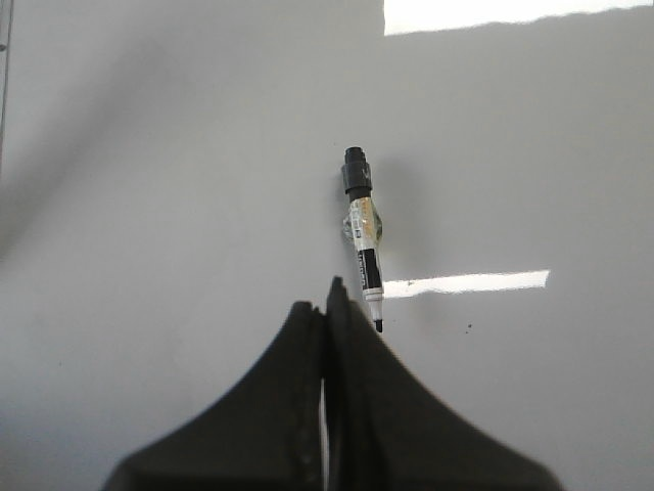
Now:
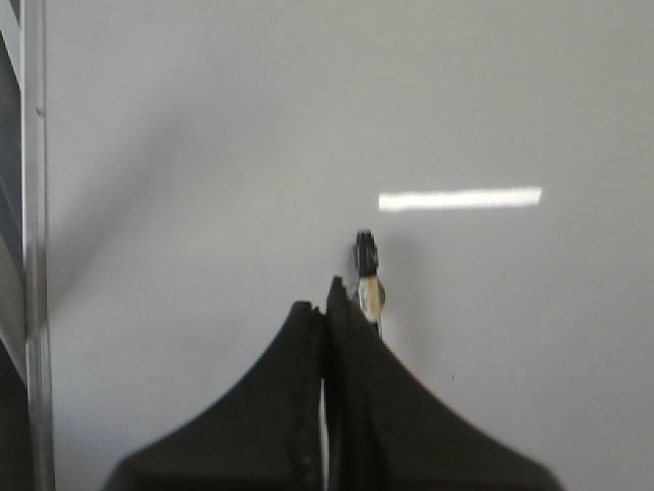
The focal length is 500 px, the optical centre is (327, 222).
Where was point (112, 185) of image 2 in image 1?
[72, 124]
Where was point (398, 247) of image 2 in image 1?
[393, 169]
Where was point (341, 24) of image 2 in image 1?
out of view
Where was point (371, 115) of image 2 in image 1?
[353, 36]
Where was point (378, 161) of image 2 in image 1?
[364, 81]
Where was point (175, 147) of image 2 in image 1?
[142, 81]
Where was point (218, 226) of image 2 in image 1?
[188, 160]
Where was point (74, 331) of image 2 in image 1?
[18, 287]
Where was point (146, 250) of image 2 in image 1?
[107, 190]
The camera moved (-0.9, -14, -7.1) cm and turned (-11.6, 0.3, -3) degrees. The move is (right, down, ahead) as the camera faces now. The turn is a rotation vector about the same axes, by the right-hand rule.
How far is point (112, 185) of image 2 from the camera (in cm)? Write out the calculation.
In image 1: (72, 124)
Lens distortion: small
Corrected for the turn = (72, 124) rotated by (11.6, -0.3, 3) degrees = (60, -2)
Shift in y = -2 - 185 = -187 px
Pixels from centre = -2 - 222 = -224 px
Depth = (focal length * move down - pixels from centre * move ahead) / shift = (500 * (-14) - (-224) * (-7.1)) / (-187) = (-7000 - 1590.4) / (-187) = -8590.4 / (-187) = 45.9 cm
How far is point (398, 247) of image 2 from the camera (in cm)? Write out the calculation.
In image 1: (393, 169)
Lens distortion: small
Corrected for the turn = (393, 169) rotated by (11.6, -0.3, 3) degrees = (399, 67)
Shift in y = 67 - 247 = -180 px
Pixels from centre = 67 - 222 = -155 px
Depth = (focal length * move down - pixels from centre * move ahead) / shift = (500 * (-14) - (-155) * (-7.1)) / (-180) = (-7000 - 1100.5) / (-180) = -8100.5 / (-180) = 45.0 cm
